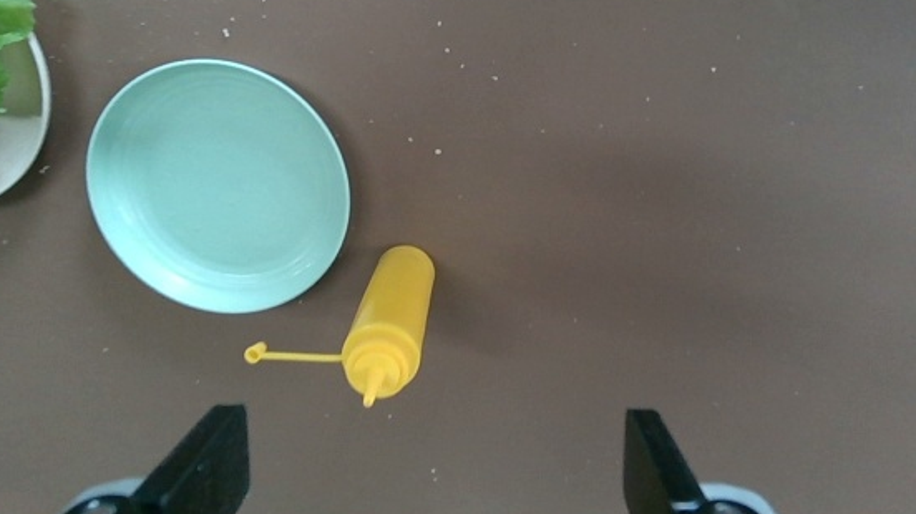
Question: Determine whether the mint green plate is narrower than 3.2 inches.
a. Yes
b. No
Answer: b.

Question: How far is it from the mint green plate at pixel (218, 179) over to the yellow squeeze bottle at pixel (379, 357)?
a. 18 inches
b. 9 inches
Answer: b.

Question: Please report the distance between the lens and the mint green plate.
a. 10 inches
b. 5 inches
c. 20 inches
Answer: c.

